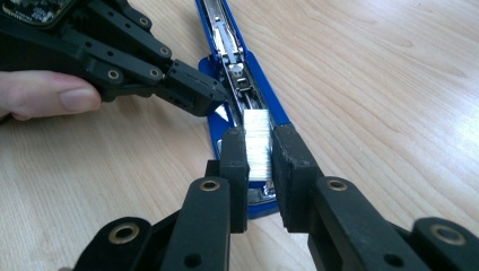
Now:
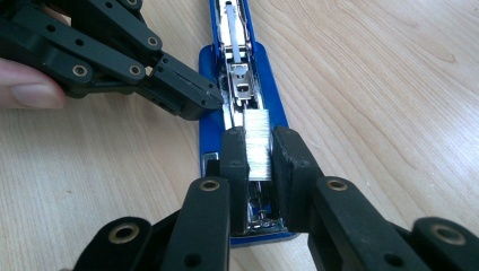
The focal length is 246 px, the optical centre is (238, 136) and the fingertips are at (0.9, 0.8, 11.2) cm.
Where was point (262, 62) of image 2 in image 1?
[253, 64]
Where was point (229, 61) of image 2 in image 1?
[227, 64]
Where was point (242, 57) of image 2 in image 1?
[236, 60]
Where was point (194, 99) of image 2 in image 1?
[204, 93]
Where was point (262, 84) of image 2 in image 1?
[257, 81]
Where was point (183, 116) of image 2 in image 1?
[194, 113]
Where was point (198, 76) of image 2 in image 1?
[204, 75]
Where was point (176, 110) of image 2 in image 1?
[189, 105]
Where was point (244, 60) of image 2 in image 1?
[239, 61]
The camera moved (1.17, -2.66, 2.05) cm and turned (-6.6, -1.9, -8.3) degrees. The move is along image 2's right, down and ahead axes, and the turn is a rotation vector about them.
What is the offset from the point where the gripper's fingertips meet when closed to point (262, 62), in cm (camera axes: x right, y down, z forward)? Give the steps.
In image 1: (253, 64)
Lens distortion: small
Corrected for the turn = (253, 64) rotated by (6.6, 1.9, 8.3) degrees = (275, 36)
Shift in y = 36 - 62 = -26 px
Pixels from centre = 36 - 136 = -100 px
Depth = (focal length · move down - pixels from centre · move ahead) / shift = (246 · (-2.66) - (-100) · 2.05) / (-26) = (-654.36 - (-205)) / (-26) = -449.36 / (-26) = 17.3 cm
Right of the camera = (x - centre x) · depth / focal length = (262 - 238) · 17.3 / 246 = 1.7 cm
Down from the camera = (y - centre y) · depth / focal length = (62 - 136) · 17.3 / 246 = -5.2 cm
From the fingertips = (right, down, depth) - fingertips = (1.7, -5.2, 17.3) - (0.9, 0.8, 11.2) = (0.8, -6.0, 6.1) cm
Between the fingers? no
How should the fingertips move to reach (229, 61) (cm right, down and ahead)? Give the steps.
In image 1: (227, 64)
Lens distortion: small
Corrected for the turn = (227, 64) rotated by (6.6, 1.9, 8.3) degrees = (248, 32)
Shift in y = 32 - 61 = -29 px
Pixels from centre = 32 - 136 = -104 px
Depth = (focal length · move down - pixels from centre · move ahead) / shift = (246 · (-2.66) - (-104) · 2.05) / (-29) = (-654.36 - (-213.2)) / (-29) = -441.16 / (-29) = 15.2 cm
Right of the camera = (x - centre x) · depth / focal length = (229 - 238) · 15.2 / 246 = -0.6 cm
Down from the camera = (y - centre y) · depth / focal length = (61 - 136) · 15.2 / 246 = -4.6 cm
From the fingertips = (right, down, depth) - fingertips = (-0.6, -4.6, 15.2) - (0.9, 0.8, 11.2) = (-1.5, -5.4, 4.0) cm
Between the fingers? no
